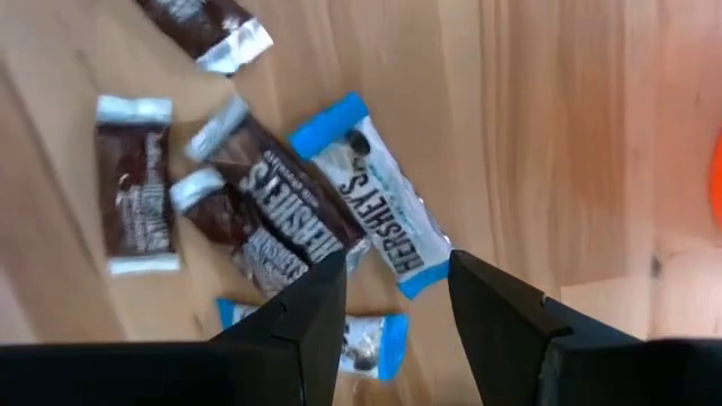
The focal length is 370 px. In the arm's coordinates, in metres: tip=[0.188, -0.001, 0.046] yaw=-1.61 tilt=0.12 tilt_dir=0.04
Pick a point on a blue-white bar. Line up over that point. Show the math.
Blue-white bar: at (379, 213)
Spot straight below the gripper: (391, 213)
Error right in the image ≈ -0.006 m
Error up in the image ≈ 0.000 m
Image right, in the arm's axes = (cos(yaw), sin(yaw)) = (cos(-1.61), sin(-1.61)) = (-0.039, -0.999)
Image up, in the arm's axes = (-sin(yaw), cos(yaw)) = (0.999, -0.039)
Move = error right · image right + error up · image up = -0.006 · (-0.039, -0.999) + 0.000 · (0.999, -0.039) = (0.000, 0.006) m
New position = tip + move = (0.188, -0.001) + (0.000, 0.006) = (0.188, 0.005) m
Distance to move = √(0.000² + 0.006²) = 0.006 m
Already lined up (within 0.02 m)? 0.006 < 0.02, so yes
